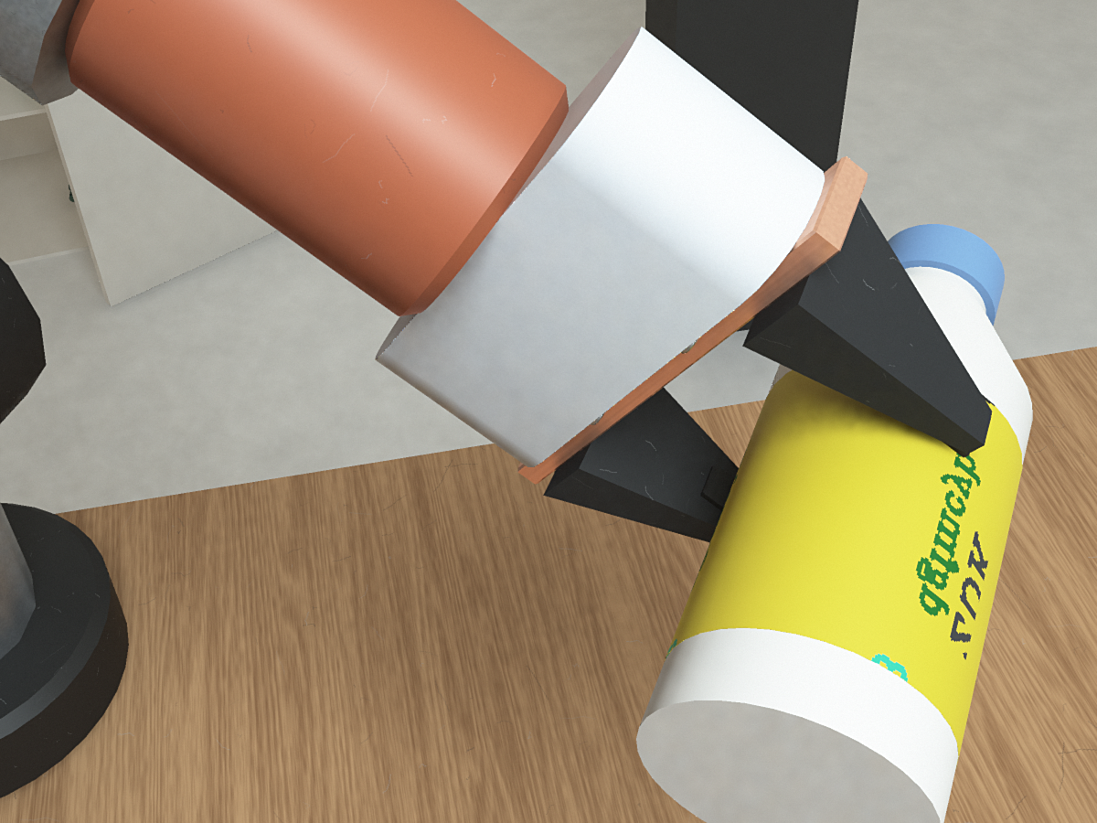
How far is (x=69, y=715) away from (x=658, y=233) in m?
0.31

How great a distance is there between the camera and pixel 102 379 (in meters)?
1.70

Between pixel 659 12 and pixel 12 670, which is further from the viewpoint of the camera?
pixel 659 12

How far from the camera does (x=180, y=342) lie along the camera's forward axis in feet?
5.73

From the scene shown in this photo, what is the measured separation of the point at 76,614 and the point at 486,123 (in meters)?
0.30

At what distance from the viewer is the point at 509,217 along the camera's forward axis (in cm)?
24.1

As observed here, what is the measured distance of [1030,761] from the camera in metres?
0.45

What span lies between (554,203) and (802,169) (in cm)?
4.4

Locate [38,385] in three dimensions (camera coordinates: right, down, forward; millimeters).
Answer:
(-637, -33, 1693)

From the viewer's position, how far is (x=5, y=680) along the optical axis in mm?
443

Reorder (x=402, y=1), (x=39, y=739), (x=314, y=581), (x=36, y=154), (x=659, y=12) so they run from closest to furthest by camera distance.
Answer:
(x=402, y=1) → (x=39, y=739) → (x=314, y=581) → (x=659, y=12) → (x=36, y=154)

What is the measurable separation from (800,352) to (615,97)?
56 mm

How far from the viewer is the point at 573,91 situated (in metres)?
2.19

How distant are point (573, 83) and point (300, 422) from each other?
2.849 ft

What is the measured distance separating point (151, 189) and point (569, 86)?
751 millimetres

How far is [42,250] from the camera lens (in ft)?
6.22

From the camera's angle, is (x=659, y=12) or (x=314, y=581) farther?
(x=659, y=12)

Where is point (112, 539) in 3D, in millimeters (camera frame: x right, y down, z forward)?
(-172, 51, 535)

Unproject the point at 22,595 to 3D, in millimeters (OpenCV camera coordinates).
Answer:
(-177, 62, 456)

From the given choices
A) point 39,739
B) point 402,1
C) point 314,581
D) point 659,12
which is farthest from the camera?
point 659,12

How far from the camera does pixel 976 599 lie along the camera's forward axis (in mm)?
251

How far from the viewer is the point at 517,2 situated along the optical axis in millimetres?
2431

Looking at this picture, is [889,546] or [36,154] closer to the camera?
[889,546]
